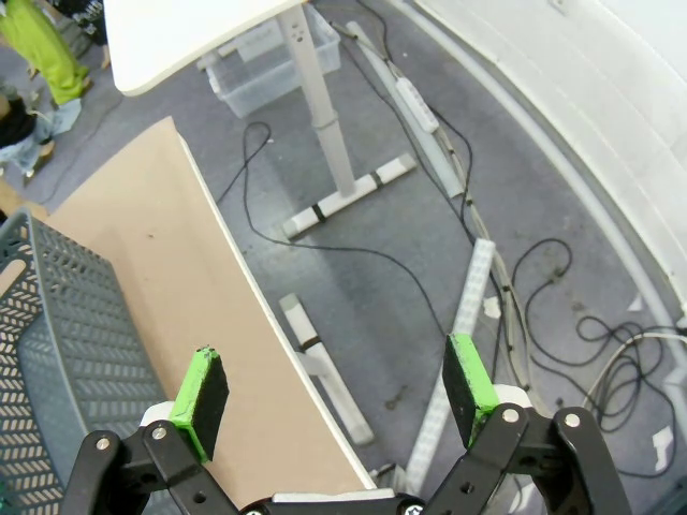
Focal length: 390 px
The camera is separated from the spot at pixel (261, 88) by 142.1 centimetres.
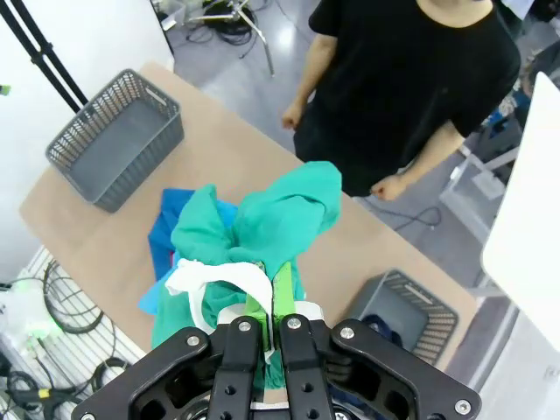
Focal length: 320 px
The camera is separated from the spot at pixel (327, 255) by 74.4 centimetres.
